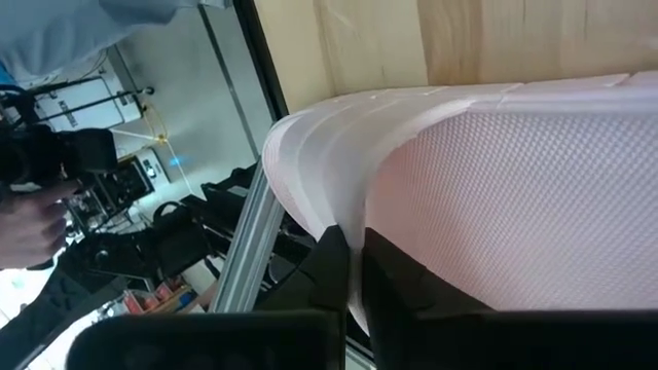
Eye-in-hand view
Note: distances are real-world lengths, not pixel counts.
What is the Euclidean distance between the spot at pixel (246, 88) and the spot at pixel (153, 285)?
1638 millimetres.
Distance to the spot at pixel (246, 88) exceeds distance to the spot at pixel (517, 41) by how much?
1755 millimetres.
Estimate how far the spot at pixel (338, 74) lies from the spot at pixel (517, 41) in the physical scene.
79 millimetres.
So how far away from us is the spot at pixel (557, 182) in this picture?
111 millimetres.
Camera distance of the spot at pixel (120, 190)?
3558 millimetres.
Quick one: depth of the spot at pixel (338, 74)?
160 millimetres.
